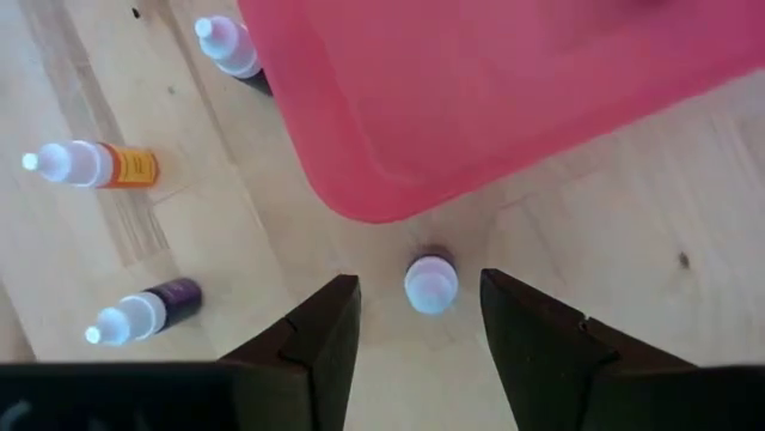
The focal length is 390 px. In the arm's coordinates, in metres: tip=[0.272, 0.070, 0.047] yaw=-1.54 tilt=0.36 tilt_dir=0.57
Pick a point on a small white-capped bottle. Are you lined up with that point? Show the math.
Small white-capped bottle: at (84, 163)
Going straight down, the gripper lands at: (426, 270)
Gap right in the image ≈ -0.129 m
Gap up in the image ≈ 0.036 m
Image right, in the arm's axes = (cos(yaw), sin(yaw)) = (cos(-1.54), sin(-1.54)) = (0.031, -1.000)
Image up, in the arm's axes = (-sin(yaw), cos(yaw)) = (1.000, 0.031)
Move = gap right × image right + gap up × image up = -0.129 × (0.031, -1.000) + 0.036 × (1.000, 0.031) = (0.032, 0.130) m
Target = tip + move = (0.272, 0.070) + (0.032, 0.130) = (0.304, 0.200) m
Distance to move = √(0.032² + 0.130²) = 0.134 m
Lined up (within 0.02 m)? 0.134 ≥ 0.02, so no
